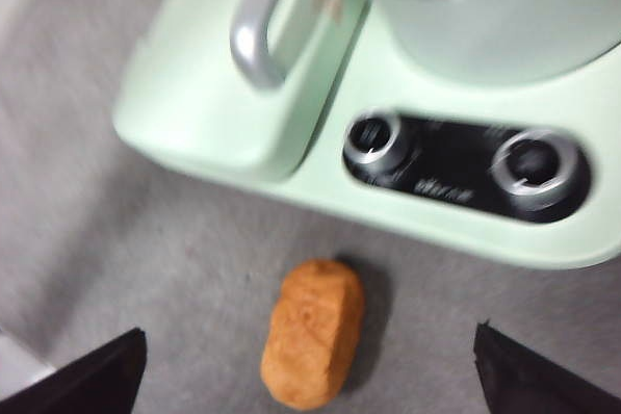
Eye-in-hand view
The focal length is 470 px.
If y coordinates were measured upward from the bottom edge of the photo, which of the silver handle at (x=250, y=48) or the orange-brown potato at (x=318, y=309) would have the smaller y?
A) the orange-brown potato
B) the silver handle
Answer: A
After mirroring the image left-to-right, which would appear higher, the orange-brown potato at (x=318, y=309) or the silver handle at (x=250, y=48)?
A) the silver handle
B) the orange-brown potato
Answer: A
